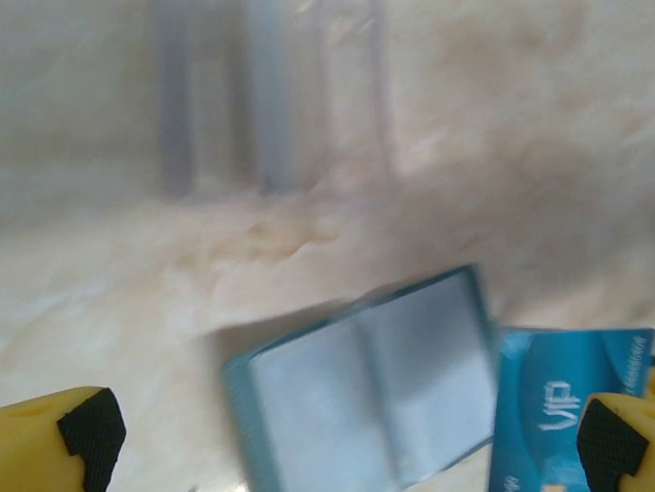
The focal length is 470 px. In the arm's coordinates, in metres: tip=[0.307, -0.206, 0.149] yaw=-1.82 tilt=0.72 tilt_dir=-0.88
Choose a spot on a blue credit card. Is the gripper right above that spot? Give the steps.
Blue credit card: pixel (551, 370)
Spot straight below the gripper: (212, 345)
Gap right in the picture ~ 0.094 m
Gap up in the picture ~ -0.002 m
Picture right, in the arm's axes = (cos(yaw), sin(yaw)) = (cos(-1.82), sin(-1.82)) = (-0.247, -0.969)
Picture up, in the arm's axes = (-sin(yaw), cos(yaw)) = (0.969, -0.247)
Move = gap right * picture right + gap up * picture up = 0.094 * (-0.247, -0.969) + (-0.002) * (0.969, -0.247) = (-0.025, -0.091) m
New position = tip + move = (0.307, -0.206) + (-0.025, -0.091) = (0.282, -0.297) m
Distance to move = sqrt((-0.025)**2 + (-0.091)**2) = 0.094 m
Lined up (within 0.02 m)? 0.094 >= 0.02, so no
